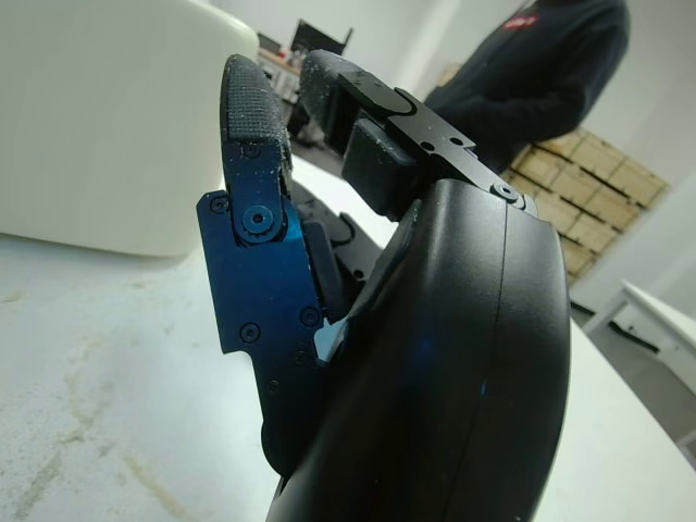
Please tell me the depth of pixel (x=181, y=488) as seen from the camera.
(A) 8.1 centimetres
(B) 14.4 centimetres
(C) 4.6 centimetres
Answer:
(B)
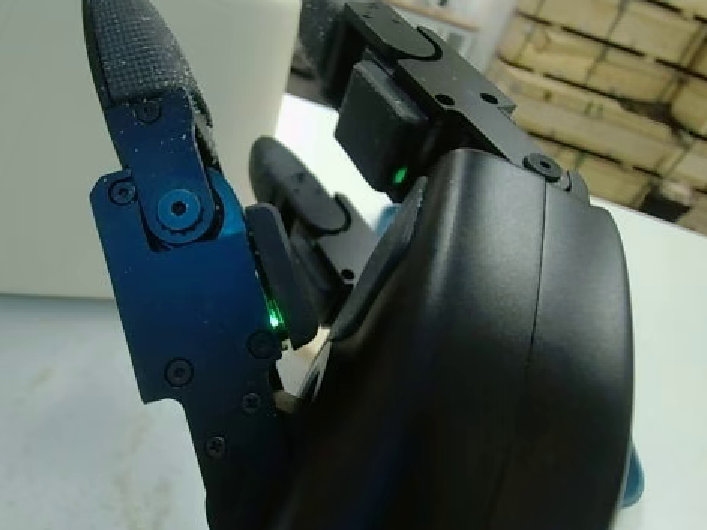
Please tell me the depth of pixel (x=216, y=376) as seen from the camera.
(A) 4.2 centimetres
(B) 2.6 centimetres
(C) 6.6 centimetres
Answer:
(C)
